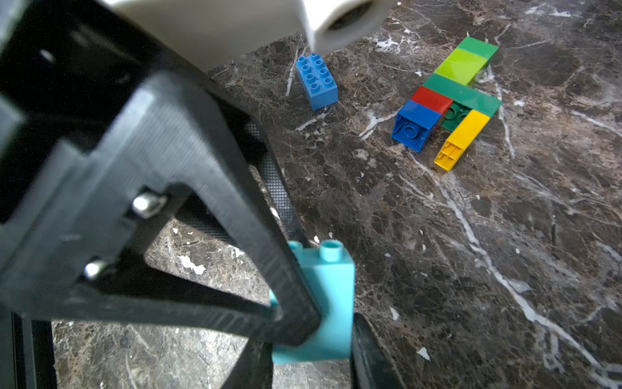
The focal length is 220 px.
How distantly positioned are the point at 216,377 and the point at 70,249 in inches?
6.58

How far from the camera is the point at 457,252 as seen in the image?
17.5cm

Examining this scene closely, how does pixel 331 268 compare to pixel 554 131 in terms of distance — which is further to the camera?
pixel 554 131

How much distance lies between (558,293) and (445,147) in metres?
0.123

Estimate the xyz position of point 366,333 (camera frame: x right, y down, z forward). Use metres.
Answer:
(0.021, 0.045, 0.079)

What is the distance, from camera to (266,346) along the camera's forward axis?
0.252 ft

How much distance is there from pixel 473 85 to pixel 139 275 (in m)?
0.315

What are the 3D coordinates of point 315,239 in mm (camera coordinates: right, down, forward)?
(7, 34, 198)

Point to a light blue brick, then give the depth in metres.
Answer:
(331, 286), 0.080 metres

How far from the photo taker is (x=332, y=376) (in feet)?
0.514

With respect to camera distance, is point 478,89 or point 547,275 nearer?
point 547,275

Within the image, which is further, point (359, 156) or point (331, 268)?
point (359, 156)

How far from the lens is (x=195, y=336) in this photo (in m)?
0.183

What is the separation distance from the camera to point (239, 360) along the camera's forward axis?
69 millimetres

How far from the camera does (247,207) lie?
0.057 m

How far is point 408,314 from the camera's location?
16.4cm

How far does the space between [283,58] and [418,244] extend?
11.15 inches

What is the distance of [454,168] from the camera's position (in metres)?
0.202
